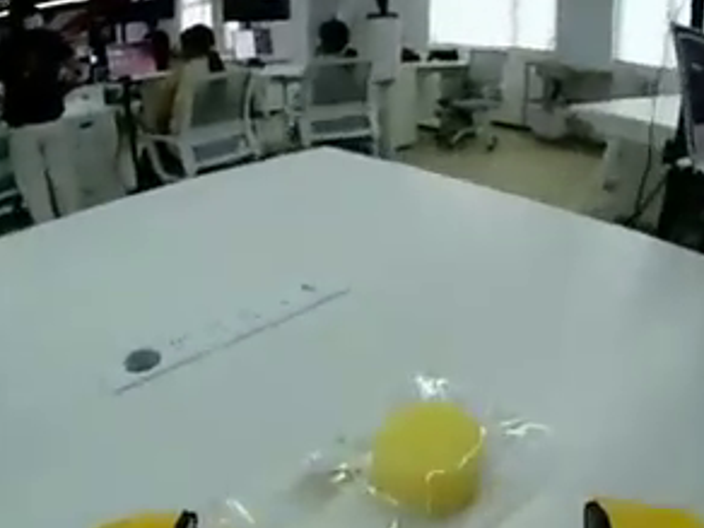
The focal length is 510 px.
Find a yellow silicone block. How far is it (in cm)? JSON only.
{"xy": [425, 456], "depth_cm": 31.2}
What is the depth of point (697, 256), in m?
0.674
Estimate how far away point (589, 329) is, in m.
0.509
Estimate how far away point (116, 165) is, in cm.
275.9
